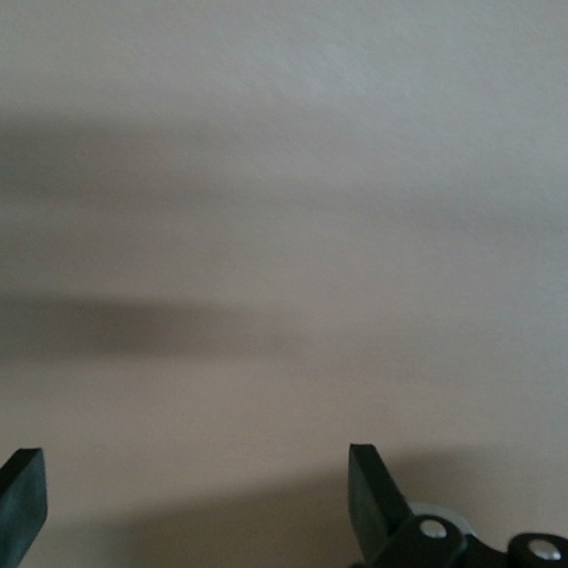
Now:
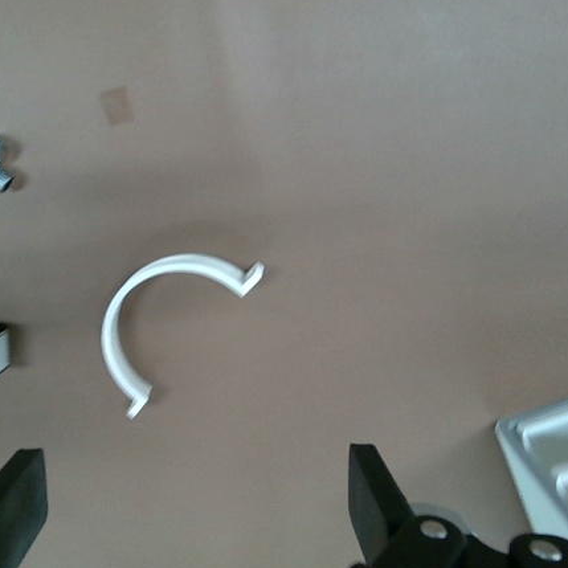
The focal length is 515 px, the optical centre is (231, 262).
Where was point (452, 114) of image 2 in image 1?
[106, 157]
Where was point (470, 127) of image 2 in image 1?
[136, 187]
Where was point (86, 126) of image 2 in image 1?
out of view
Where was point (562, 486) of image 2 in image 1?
out of view
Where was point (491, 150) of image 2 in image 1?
[169, 234]
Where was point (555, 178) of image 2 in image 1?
[266, 300]
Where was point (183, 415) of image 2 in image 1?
out of view
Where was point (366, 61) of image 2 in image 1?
out of view
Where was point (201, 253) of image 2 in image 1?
out of view
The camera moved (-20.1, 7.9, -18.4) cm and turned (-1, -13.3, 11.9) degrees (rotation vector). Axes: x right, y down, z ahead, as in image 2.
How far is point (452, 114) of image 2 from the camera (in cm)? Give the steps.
Match in image 1: (106, 157)
Lens distortion: small
Without the rotation = (106, 157) rotated by (1, 13.3, -11.9) degrees = (208, 166)
Disparity in x = 208 - 452 = -244 px
Pixels from centre = 208 - 231 = -23 px
Depth = (focal length * move right - pixels from centre * move ahead) / disparity = (515 * (-20.1) - (-23) * (-18.4)) / (-244) = (-10351.5 - 423.2) / (-244) = -10774.7 / (-244) = 44.2 cm
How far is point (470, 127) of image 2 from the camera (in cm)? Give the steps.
Match in image 1: (136, 187)
Lens distortion: small
Without the rotation = (136, 187) rotated by (1, 13.3, -11.9) degrees = (242, 188)
Disparity in x = 242 - 470 = -228 px
Pixels from centre = 242 - 231 = 11 px
Depth = (focal length * move right - pixels from centre * move ahead) / disparity = (515 * (-20.1) - 11 * (-18.4)) / (-228) = (-10351.5 - (-202.4)) / (-228) = -10149.1 / (-228) = 44.5 cm
